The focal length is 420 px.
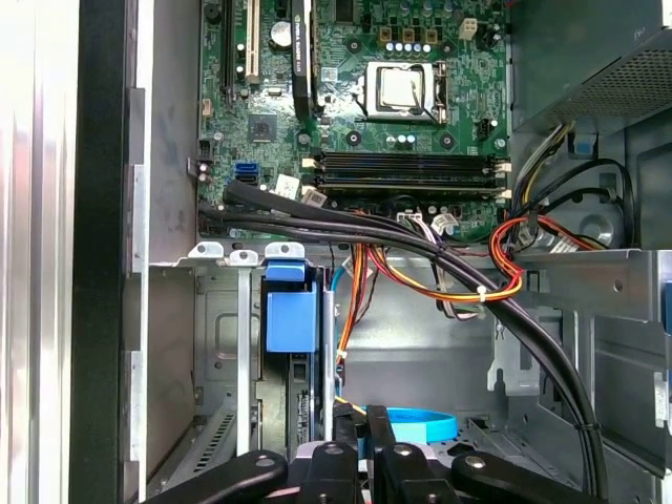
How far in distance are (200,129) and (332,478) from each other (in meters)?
0.290

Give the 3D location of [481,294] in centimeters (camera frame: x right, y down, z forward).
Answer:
(8.5, 2.2, 24.2)

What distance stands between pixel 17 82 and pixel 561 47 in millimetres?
410

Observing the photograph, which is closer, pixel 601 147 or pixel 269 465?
pixel 269 465

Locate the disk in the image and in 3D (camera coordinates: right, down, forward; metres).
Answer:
(289, 320), at (-0.020, 0.028, 0.181)

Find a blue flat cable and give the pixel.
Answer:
[420,425]

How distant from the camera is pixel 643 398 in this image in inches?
9.88

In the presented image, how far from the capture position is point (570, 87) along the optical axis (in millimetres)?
266

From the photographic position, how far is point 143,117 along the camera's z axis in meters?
0.169

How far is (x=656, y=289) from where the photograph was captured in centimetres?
18.8

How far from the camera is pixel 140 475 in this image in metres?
0.166

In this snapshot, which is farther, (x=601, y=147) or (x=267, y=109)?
(x=601, y=147)

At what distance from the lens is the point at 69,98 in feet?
1.087

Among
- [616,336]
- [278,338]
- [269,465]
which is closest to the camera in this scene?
[269,465]

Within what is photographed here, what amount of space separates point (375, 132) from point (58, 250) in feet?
0.882

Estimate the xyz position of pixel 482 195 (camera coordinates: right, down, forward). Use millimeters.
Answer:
(111, -47, 315)

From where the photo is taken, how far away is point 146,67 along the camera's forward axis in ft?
0.562

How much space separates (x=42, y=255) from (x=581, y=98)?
1.358ft

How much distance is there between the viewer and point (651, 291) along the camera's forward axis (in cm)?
19.0
